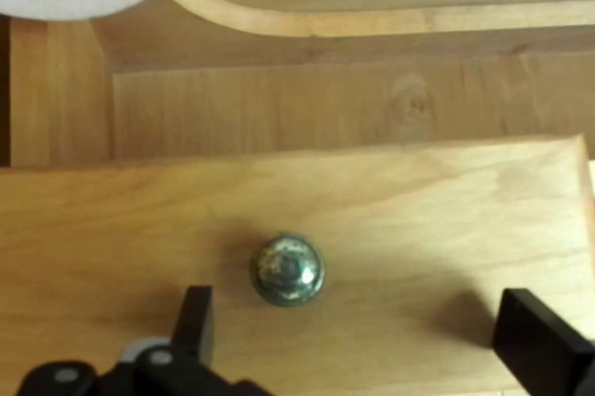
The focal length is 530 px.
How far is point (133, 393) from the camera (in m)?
0.11
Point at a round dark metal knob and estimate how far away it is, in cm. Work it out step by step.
Pixel: (287, 269)
Edges: (262, 298), (313, 246)
Apparent size = sqrt((313 - 262)^2 + (298 - 246)^2) = 73 px
True size: about 2.2 cm
Distance = focal length * true size / apparent size = 530 * 2.2 / 73 = 16.0 cm
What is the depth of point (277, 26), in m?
0.36
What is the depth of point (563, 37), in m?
0.38
